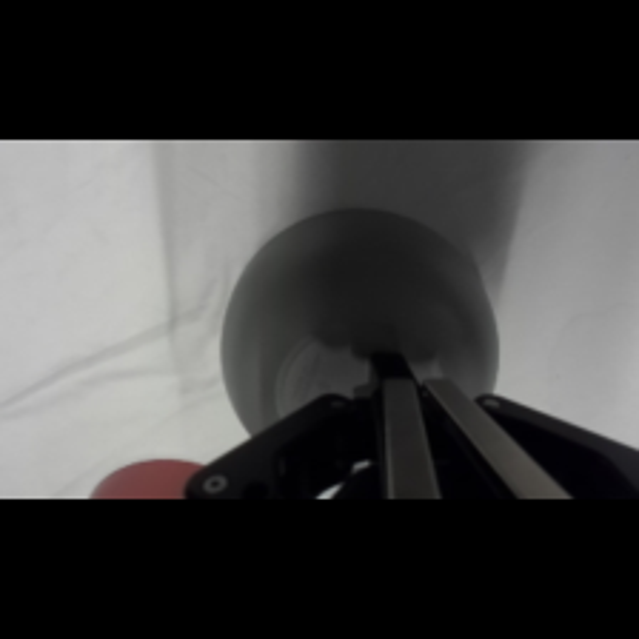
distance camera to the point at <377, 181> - 7.8 inches
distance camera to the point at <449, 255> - 7.7 inches
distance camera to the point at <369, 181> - 7.8 inches
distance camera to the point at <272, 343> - 6.5 inches
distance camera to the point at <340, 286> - 6.3 inches
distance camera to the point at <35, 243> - 8.7 inches
